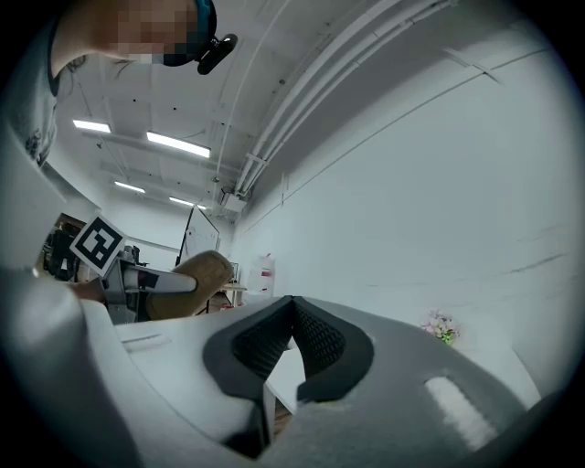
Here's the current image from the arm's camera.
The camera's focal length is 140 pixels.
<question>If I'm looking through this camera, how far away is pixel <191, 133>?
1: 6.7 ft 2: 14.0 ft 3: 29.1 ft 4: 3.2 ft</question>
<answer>1</answer>
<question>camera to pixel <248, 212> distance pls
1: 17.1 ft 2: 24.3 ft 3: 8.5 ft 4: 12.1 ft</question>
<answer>4</answer>
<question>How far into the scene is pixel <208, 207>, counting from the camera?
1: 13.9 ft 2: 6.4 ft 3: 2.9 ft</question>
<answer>1</answer>
